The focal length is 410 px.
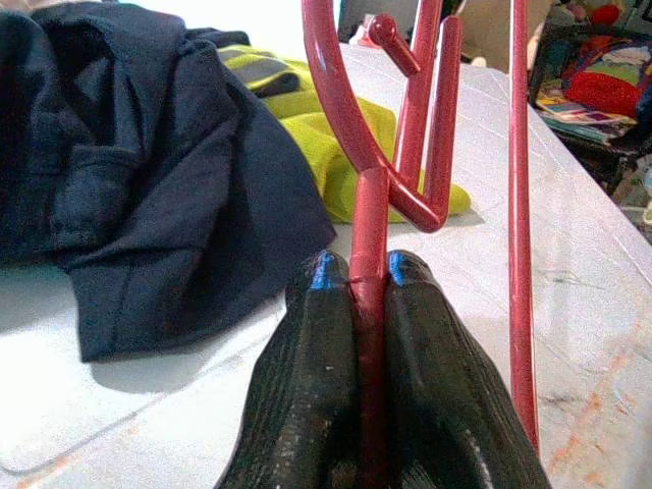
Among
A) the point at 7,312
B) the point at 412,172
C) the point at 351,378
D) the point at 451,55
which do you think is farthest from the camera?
the point at 7,312

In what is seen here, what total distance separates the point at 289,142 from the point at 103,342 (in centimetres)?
12.7

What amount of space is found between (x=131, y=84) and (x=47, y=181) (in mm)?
58

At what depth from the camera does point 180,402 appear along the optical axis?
150 mm

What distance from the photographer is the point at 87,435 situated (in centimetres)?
13.6

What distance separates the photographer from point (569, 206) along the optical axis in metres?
0.337

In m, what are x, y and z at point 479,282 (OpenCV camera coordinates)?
(0.087, 0.024, 0.234)

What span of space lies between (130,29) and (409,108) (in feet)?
0.525

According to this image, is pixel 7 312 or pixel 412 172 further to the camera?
pixel 7 312

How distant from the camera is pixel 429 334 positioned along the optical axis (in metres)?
0.065

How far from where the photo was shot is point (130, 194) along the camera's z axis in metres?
0.185

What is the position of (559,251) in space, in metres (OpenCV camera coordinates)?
(0.160, 0.007, 0.280)

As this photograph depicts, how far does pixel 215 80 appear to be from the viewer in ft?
0.671

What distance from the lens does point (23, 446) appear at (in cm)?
13.1

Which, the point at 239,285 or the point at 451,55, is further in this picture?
the point at 239,285

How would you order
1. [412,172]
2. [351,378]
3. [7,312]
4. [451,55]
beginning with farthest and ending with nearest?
[7,312] → [451,55] → [412,172] → [351,378]

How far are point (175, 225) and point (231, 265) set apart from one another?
3.3 centimetres

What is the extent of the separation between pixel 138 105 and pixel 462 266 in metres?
0.194

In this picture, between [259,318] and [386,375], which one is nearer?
[386,375]

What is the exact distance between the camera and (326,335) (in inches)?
2.55

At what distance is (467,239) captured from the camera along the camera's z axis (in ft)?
0.877

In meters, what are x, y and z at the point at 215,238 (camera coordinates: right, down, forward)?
(-0.053, -0.001, 0.194)
